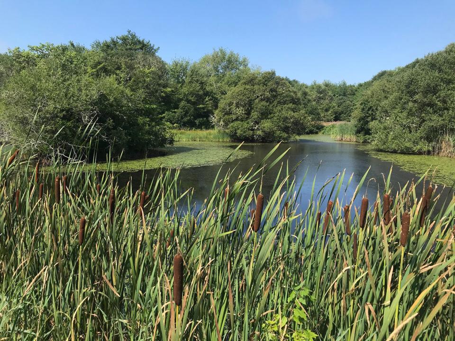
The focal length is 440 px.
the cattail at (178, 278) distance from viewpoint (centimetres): 145.0
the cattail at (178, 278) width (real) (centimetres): 3.0
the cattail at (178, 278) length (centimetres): 17.0
